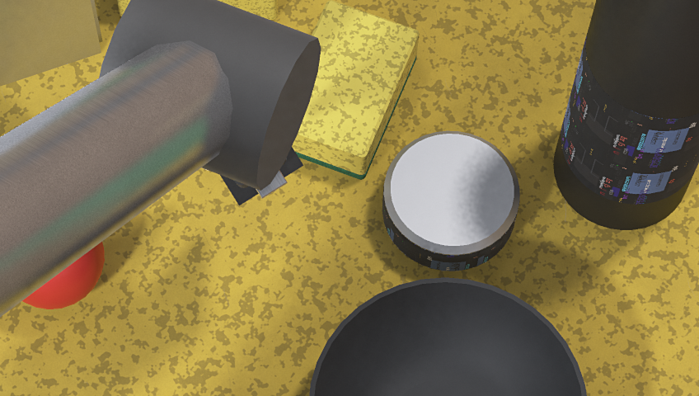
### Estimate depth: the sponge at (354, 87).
1.174m

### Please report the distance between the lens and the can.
1.143m

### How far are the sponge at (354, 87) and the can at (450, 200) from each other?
0.098m

